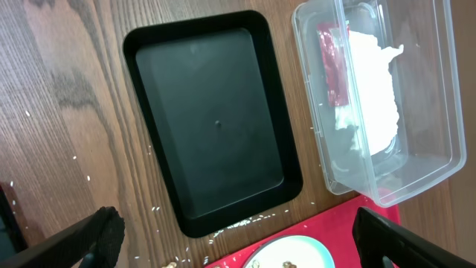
If a hand at the photo's centre retreats from the red wrapper, does it go left or right?

Left

Turned upside down by a half turn, would the image show the red wrapper in its right half?

No

